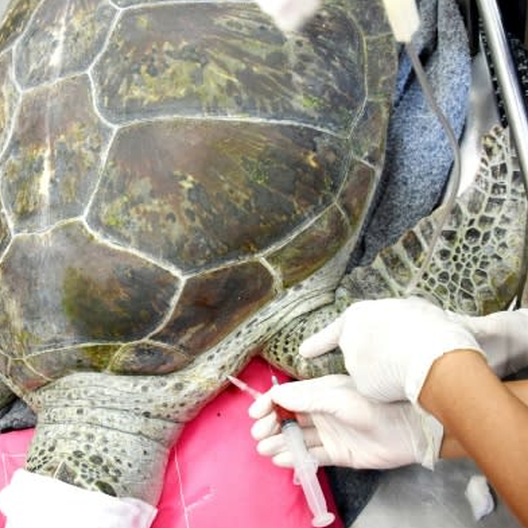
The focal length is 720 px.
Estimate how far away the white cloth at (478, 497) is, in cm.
101.5
